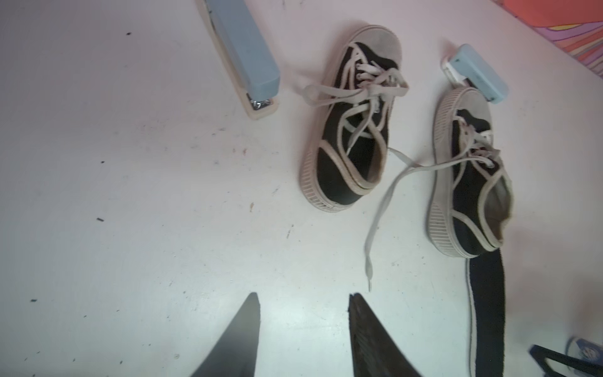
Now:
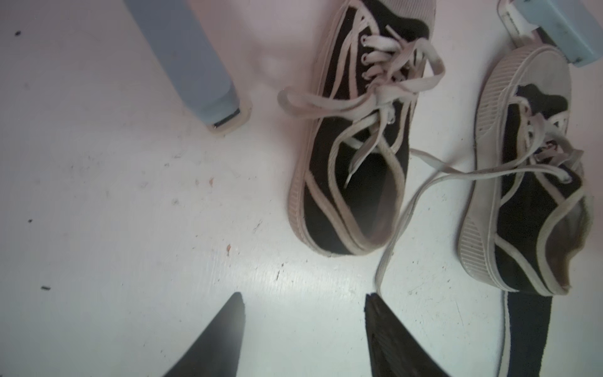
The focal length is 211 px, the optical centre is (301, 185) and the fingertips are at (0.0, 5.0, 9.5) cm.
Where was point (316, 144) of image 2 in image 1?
[328, 121]
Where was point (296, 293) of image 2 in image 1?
[302, 252]
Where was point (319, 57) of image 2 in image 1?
[327, 75]
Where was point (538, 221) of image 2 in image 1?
[477, 192]
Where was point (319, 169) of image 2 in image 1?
[331, 135]
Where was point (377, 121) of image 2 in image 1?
[368, 109]
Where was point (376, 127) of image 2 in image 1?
[367, 114]
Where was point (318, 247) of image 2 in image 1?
[326, 197]
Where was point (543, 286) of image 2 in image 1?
[487, 242]
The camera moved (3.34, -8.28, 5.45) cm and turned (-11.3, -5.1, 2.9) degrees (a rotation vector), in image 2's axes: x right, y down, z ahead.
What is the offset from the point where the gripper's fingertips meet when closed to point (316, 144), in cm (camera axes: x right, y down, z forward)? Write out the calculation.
Same point in image 1: (328, 121)
Lens distortion: small
Without the rotation = (328, 121) rotated by (11.3, 5.1, -2.9) degrees = (346, 69)
Parallax in y = 69 - 144 = -75 px
Pixels from centre = 69 - 185 = -116 px
Depth = (focal length * move down - pixels from centre * move ahead) / parallax = (211 * (-8.28) - (-116) * 5.45) / (-75) = (-1747.08 - (-632.2)) / (-75) = -1114.88 / (-75) = 14.9 cm
Right of the camera ≈ 1.1 cm
Down from the camera ≈ -2.7 cm
Offset = (right, down, depth) - fingertips = (1.1, -2.7, 14.9) - (0.0, 5.0, 9.5) = (1.1, -7.7, 5.4) cm
Would closing now pinch that exact spot? no
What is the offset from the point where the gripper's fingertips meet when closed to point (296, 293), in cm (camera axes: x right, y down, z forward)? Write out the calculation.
Same point in image 1: (302, 252)
Lens distortion: small
Without the rotation = (302, 252) rotated by (11.3, 5.1, -2.9) degrees = (323, 208)
Parallax in y = 208 - 293 = -85 px
Pixels from centre = 208 - 185 = 23 px
Depth = (focal length * move down - pixels from centre * move ahead) / parallax = (211 * (-8.28) - 23 * 5.45) / (-85) = (-1747.08 - 125.35) / (-85) = -1872.43 / (-85) = 22.0 cm
Right of the camera ≈ -0.5 cm
Down from the camera ≈ 10.6 cm
Offset = (right, down, depth) - fingertips = (-0.5, 10.6, 22.0) - (0.0, 5.0, 9.5) = (-0.5, 5.6, 12.5) cm
Would closing now pinch that exact spot? no
